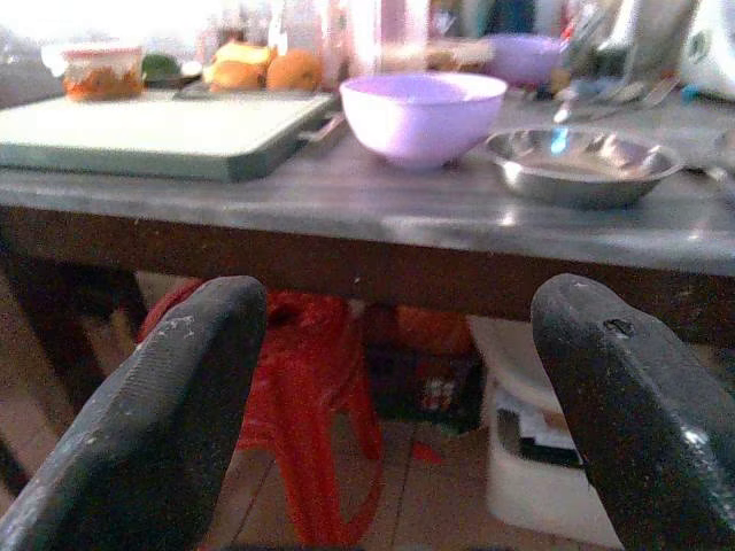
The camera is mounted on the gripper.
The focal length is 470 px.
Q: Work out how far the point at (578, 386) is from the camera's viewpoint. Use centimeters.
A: The point at (578, 386) sits about 8.1 cm away.
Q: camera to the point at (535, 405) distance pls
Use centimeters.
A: I'd estimate 75.3 cm.
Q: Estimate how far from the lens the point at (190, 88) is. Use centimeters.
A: About 62.2 cm.
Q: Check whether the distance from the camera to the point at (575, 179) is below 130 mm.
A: no
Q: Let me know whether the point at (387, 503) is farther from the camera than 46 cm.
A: yes
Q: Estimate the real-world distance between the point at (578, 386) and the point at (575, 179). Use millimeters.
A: About 250 mm.
